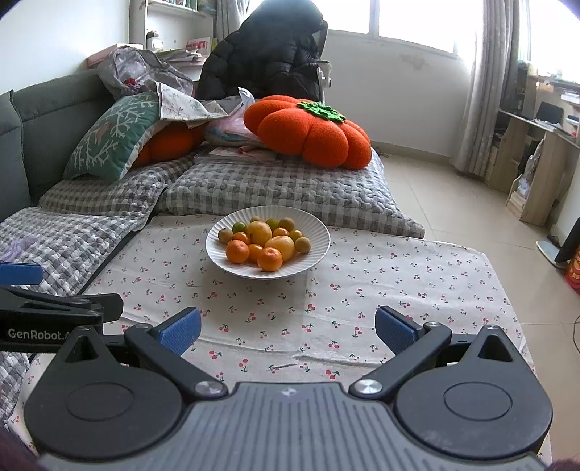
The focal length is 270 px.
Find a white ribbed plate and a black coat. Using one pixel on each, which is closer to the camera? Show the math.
White ribbed plate: at (312, 253), depth ≈ 44.3 cm
Black coat: at (264, 54), depth ≈ 110.6 cm
Comparison: 44.3 < 110.6
Closer to the camera: white ribbed plate
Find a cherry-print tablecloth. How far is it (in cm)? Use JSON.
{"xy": [381, 290], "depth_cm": 42.5}
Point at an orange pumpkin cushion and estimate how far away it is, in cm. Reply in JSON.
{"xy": [308, 130], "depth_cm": 60.3}
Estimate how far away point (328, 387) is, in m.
0.06
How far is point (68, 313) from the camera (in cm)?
8.6
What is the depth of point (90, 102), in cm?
75.2
